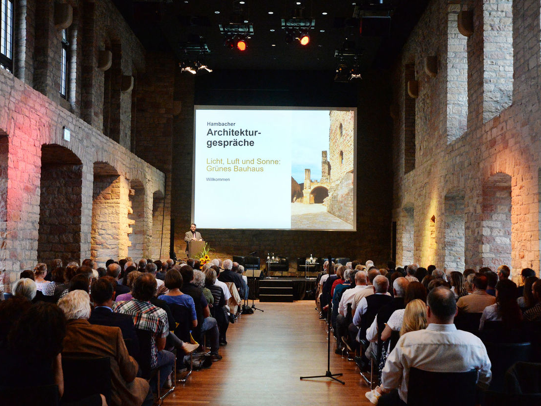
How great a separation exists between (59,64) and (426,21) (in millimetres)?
8105

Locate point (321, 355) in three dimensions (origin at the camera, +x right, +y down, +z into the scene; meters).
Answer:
(0.62, 1.84, 6.51)

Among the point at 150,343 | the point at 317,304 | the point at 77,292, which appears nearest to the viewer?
the point at 77,292

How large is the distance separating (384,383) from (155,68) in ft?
48.2

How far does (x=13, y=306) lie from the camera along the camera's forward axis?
10.2 feet

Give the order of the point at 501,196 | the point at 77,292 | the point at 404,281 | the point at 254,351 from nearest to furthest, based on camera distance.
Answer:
the point at 77,292 < the point at 404,281 < the point at 254,351 < the point at 501,196

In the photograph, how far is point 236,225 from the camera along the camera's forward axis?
16030 millimetres

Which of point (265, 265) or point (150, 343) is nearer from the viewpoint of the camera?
point (150, 343)

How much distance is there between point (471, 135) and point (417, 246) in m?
3.87

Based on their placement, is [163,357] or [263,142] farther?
[263,142]

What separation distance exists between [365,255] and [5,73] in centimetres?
1209

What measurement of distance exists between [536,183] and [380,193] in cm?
961

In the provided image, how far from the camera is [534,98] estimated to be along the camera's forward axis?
7075 mm

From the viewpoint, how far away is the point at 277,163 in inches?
624

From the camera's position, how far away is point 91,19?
36.5 feet

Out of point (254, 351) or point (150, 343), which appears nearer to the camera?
point (150, 343)

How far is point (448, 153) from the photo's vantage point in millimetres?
10786

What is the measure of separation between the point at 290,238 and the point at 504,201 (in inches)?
324

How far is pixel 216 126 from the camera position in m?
16.0

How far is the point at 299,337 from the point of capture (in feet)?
25.4

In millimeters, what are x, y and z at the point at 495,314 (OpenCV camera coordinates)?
(1751, 866, 4178)

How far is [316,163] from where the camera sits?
15.9m

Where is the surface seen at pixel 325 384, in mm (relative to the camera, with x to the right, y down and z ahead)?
(523, 1731, 5145)
